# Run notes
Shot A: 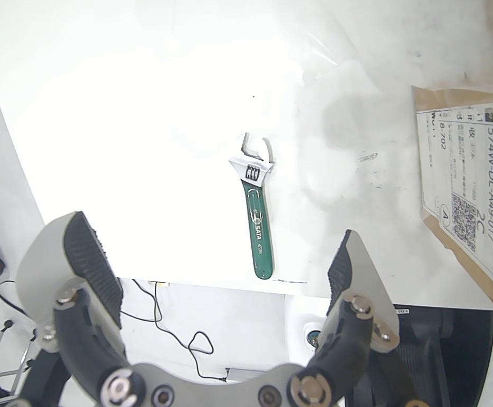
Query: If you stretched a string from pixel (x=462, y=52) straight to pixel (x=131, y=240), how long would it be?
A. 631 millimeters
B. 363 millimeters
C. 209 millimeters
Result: B
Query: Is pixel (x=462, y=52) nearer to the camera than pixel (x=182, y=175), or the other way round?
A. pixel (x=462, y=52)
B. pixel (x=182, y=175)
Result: A
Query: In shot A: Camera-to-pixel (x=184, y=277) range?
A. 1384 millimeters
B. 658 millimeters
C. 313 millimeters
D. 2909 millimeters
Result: C
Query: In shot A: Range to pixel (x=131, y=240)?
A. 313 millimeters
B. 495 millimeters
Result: A
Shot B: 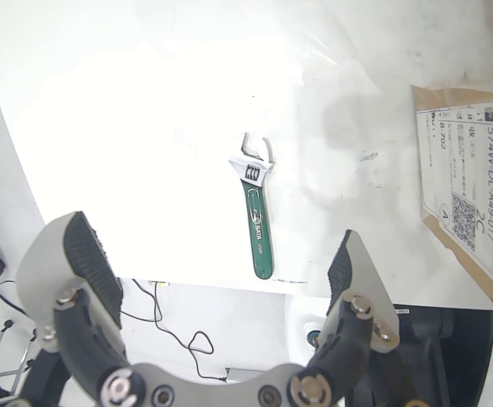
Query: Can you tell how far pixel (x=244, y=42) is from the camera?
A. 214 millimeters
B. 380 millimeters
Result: A
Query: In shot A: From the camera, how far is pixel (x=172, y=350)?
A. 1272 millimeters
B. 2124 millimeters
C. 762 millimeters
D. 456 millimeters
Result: A
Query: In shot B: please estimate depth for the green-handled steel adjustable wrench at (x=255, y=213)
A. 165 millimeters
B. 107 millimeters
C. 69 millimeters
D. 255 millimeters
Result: D
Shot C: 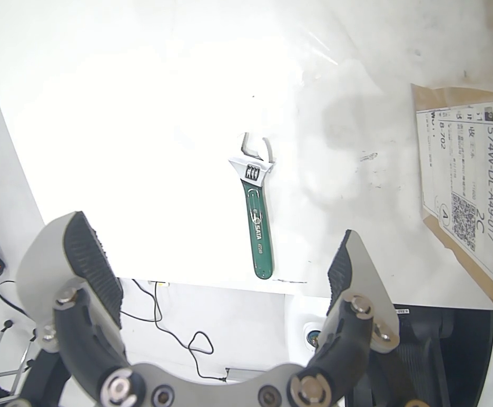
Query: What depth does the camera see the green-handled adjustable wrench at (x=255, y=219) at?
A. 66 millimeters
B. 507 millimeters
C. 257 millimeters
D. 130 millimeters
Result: C
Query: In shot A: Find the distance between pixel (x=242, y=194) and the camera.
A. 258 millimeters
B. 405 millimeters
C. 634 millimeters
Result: A
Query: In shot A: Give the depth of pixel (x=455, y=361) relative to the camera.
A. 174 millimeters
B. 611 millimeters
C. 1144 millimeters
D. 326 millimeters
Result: B
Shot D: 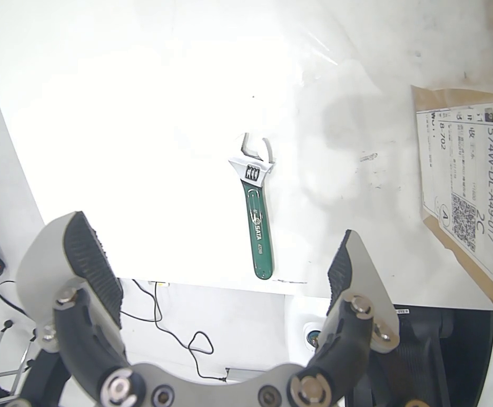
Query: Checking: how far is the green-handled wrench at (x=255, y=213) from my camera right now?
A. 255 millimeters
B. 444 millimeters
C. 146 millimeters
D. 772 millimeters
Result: A
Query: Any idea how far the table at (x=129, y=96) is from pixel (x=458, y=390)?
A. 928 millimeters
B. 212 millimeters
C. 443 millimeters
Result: A
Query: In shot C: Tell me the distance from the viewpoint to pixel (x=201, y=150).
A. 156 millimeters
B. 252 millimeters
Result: B
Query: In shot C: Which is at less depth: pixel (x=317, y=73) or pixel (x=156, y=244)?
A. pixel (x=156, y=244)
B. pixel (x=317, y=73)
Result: B
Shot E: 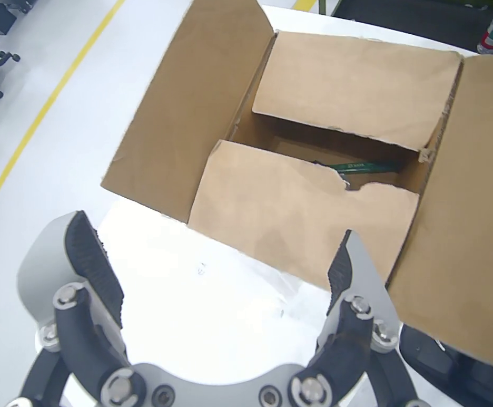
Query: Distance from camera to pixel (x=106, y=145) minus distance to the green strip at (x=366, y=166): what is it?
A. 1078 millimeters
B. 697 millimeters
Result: A
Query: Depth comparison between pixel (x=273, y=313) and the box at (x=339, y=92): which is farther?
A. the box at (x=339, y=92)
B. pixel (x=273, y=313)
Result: B
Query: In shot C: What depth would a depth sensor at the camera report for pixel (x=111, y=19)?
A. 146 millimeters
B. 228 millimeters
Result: B
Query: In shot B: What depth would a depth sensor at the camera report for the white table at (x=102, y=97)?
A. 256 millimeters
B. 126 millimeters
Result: A
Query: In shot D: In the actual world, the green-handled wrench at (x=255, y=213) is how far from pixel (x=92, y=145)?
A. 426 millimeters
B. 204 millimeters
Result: B
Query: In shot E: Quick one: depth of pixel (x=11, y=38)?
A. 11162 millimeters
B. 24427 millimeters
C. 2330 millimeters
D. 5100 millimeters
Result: C
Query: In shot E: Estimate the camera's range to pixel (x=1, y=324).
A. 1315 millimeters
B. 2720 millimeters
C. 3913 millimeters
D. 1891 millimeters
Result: A
